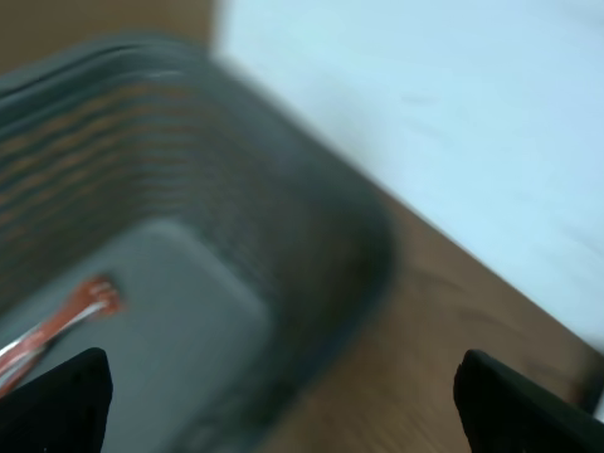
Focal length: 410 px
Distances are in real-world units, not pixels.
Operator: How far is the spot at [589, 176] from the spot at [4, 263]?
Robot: Just about 639 mm.
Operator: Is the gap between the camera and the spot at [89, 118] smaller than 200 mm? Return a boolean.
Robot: false
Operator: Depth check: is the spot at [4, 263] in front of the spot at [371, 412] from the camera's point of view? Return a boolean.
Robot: true
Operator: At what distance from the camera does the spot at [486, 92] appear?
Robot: The camera is 508 mm from the spot at [486, 92].
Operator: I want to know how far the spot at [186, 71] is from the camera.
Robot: 370 mm from the camera.
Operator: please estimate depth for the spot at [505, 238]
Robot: Looks like 616 mm.
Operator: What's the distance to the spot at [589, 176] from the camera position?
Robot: About 495 mm.
